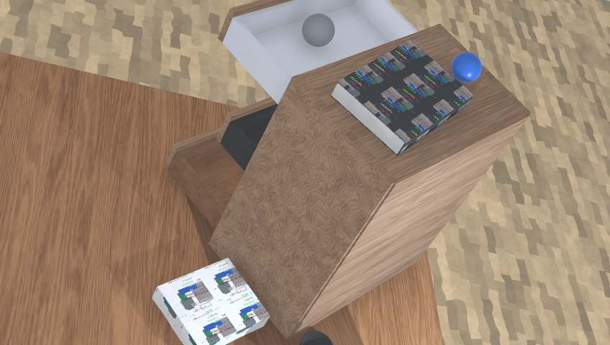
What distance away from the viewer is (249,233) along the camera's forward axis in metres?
1.877

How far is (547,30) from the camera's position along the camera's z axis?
4791 mm

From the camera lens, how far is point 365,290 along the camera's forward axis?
202.7 cm

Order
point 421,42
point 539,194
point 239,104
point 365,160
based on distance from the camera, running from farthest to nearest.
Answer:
1. point 539,194
2. point 239,104
3. point 421,42
4. point 365,160

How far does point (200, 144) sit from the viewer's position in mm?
2046

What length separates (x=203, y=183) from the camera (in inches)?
77.91

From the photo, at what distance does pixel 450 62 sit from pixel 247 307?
0.609 meters

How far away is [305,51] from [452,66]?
0.281 m

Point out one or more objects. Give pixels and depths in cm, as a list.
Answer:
- ball (318, 29): 183.5 cm

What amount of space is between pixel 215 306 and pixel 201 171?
1.166 feet

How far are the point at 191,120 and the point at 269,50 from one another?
17.13 inches

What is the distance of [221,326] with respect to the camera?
5.955 ft

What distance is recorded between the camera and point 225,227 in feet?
6.313

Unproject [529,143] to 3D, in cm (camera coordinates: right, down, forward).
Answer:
(95.4, -12.4, 413.2)

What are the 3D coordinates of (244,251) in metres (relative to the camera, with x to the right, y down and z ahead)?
(-0.119, 0.156, 1.907)

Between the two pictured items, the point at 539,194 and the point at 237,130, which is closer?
the point at 237,130

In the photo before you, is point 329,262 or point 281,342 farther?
point 281,342

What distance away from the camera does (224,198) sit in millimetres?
2056
